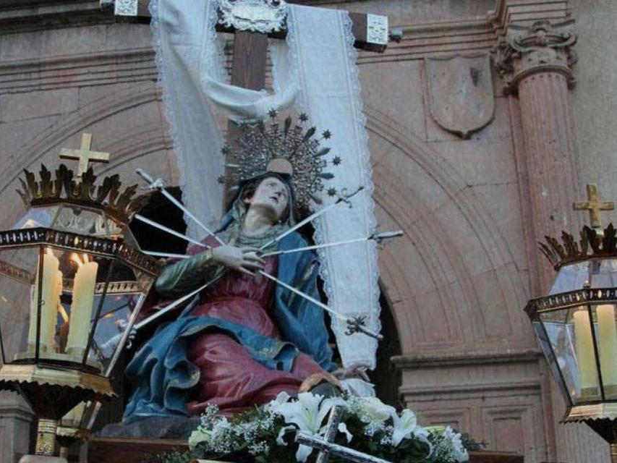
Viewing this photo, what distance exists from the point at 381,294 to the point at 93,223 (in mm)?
5929

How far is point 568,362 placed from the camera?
15.8ft

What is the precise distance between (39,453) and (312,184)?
8.32 feet

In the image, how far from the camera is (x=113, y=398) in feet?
14.5

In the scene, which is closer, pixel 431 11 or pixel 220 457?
pixel 220 457

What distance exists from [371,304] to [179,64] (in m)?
1.75

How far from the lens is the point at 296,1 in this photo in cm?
1062

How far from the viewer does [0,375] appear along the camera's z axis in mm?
3968

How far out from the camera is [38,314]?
4.05 m

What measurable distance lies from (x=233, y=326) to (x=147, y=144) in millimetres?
5415

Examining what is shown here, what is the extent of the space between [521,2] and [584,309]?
19.6 feet

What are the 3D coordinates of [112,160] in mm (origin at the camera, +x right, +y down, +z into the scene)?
(-1756, -638, 10406)

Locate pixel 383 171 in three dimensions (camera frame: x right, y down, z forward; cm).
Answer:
(65, -53, 1010)

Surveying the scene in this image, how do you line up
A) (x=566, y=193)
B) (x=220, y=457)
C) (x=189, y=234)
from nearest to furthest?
(x=220, y=457) → (x=189, y=234) → (x=566, y=193)

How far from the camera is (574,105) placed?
33.0 ft

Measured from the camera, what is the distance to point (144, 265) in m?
4.52

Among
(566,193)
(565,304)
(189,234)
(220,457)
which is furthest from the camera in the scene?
(566,193)

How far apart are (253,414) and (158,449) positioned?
0.63 meters

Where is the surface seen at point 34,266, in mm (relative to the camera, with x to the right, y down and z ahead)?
(-1004, 128, 4254)

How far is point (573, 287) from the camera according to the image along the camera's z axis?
4953 mm

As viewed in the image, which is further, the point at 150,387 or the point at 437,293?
the point at 437,293

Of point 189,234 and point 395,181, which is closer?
point 189,234

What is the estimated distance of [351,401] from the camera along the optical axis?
13.6 feet
